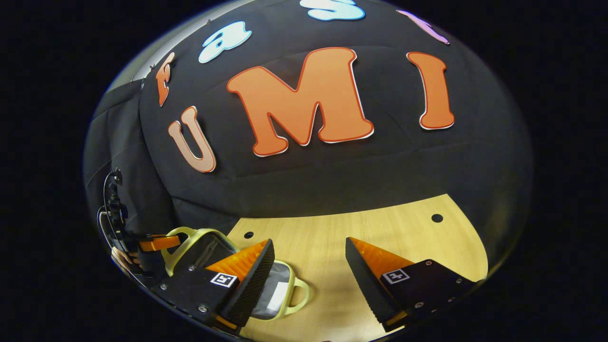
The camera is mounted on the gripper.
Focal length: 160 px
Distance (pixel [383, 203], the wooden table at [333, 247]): 11.3 inches
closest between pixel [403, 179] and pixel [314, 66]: Pixel [314, 66]
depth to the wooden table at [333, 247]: 20.0 inches
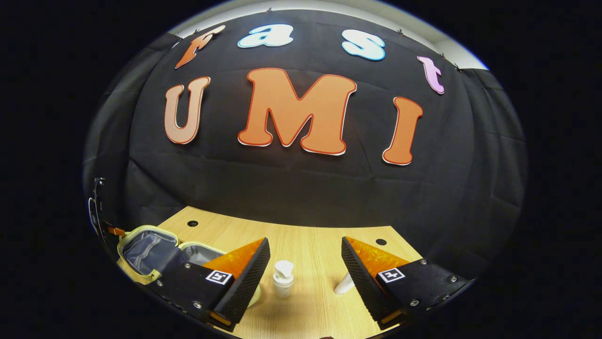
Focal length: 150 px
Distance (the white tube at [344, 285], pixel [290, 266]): 6.8 inches
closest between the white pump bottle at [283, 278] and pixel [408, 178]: The white pump bottle at [283, 278]
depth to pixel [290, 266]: 9.1 inches
